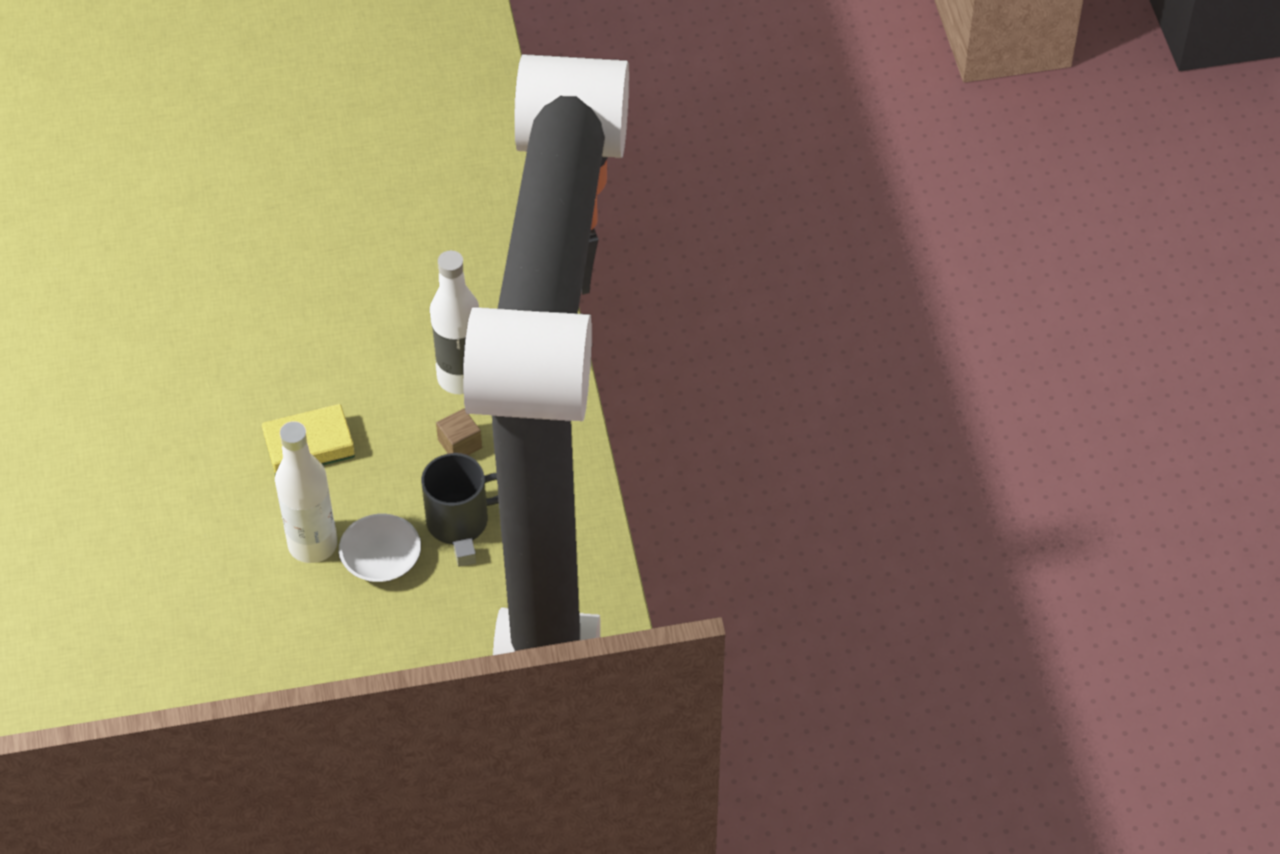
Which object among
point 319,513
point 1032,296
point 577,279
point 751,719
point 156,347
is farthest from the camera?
point 1032,296

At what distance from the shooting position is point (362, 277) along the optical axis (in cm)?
361.7

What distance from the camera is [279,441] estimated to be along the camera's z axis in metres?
3.426

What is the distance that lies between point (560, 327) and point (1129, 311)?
78.66 inches

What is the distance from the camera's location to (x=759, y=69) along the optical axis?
4723mm

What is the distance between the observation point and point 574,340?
8.539 feet

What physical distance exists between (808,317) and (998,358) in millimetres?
307

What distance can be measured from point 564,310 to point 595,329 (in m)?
1.730

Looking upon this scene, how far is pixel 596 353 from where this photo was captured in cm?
436.9

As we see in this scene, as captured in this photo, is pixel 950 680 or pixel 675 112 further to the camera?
pixel 675 112

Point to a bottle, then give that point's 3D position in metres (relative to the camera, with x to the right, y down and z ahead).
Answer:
[451,321], at (-0.230, -0.129, 3.389)

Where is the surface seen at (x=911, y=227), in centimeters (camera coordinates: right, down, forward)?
(44.2, -32.5, 451.8)

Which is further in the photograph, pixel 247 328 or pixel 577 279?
pixel 247 328

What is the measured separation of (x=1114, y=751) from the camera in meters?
3.951

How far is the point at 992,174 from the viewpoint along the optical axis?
458.4 cm

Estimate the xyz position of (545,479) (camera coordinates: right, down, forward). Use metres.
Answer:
(-0.094, 0.052, 2.746)

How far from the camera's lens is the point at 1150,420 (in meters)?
4.290

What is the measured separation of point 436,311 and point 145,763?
34.11 inches

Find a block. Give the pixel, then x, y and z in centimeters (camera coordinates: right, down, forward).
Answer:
(464, 552), at (-21.1, 15.1, 334.0)
